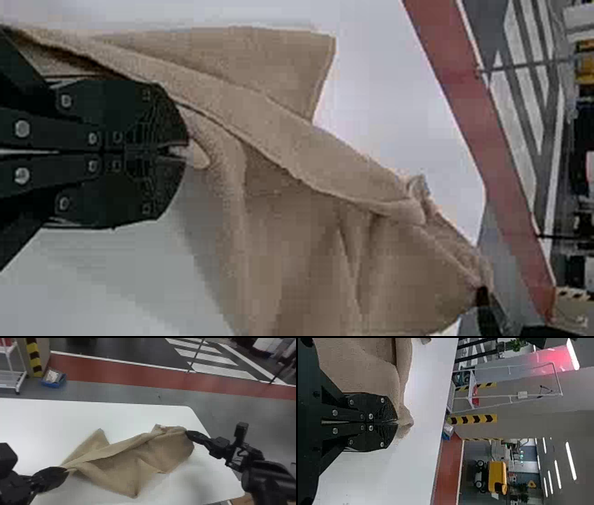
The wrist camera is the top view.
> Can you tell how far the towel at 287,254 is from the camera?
Its depth is about 0.412 m.
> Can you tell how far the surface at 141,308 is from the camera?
Its depth is about 0.300 m.
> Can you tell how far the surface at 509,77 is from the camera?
Its depth is about 4.153 m.
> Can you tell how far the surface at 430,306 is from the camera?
Its depth is about 0.522 m.
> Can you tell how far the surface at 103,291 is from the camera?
Its depth is about 0.280 m.
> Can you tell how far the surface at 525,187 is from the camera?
Its depth is about 4.635 m.
